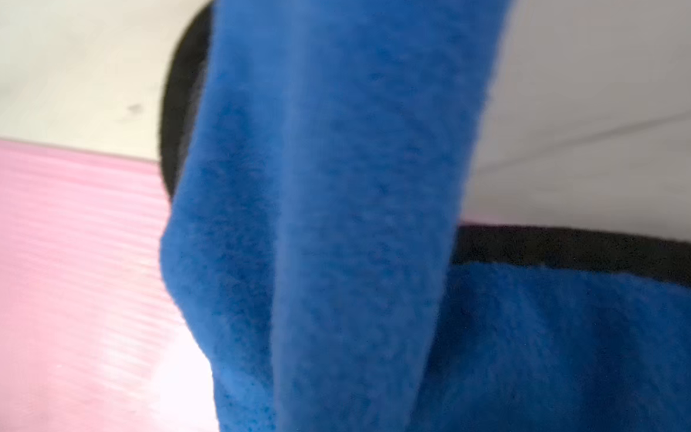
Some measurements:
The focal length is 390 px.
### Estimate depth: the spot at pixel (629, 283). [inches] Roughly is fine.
Around 4 inches.

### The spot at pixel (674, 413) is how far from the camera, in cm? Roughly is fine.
Its depth is about 9 centimetres.

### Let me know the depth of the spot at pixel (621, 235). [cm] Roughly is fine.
About 10 centimetres from the camera.

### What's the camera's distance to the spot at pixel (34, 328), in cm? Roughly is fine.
The depth is 16 centimetres.

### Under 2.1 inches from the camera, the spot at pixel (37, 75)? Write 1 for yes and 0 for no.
0

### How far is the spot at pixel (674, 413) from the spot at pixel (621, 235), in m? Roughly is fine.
I'd say 0.04 metres.

